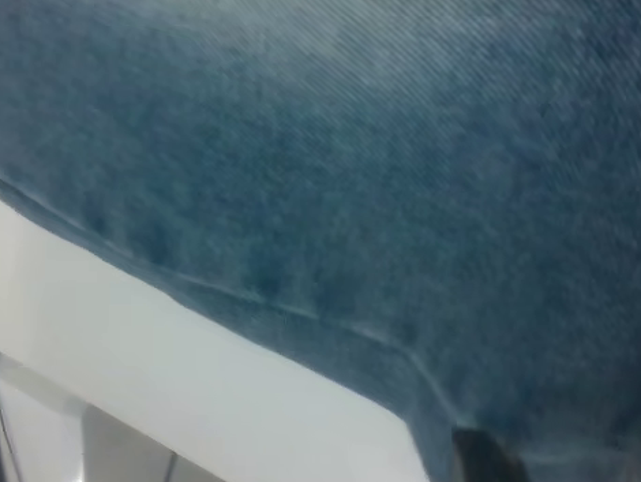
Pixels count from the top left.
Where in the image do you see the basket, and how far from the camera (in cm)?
No basket in this image
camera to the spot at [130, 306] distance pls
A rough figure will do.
22 cm
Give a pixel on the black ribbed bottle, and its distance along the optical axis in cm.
No black ribbed bottle visible
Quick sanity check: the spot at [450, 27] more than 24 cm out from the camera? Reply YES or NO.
NO
